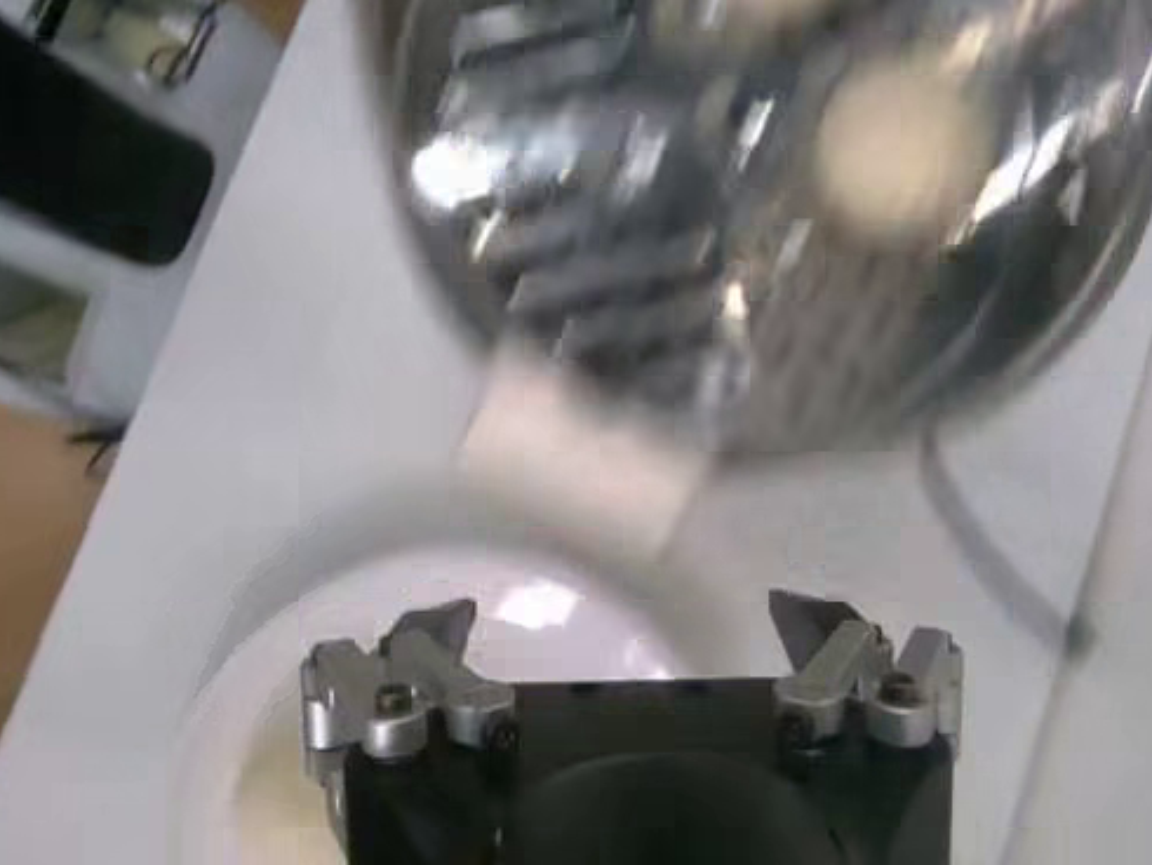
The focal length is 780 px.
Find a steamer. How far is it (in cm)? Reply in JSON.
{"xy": [791, 215], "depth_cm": 32.7}
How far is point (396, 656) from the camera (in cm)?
17.0
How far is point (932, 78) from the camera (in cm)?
31.0
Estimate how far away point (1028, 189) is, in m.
0.298
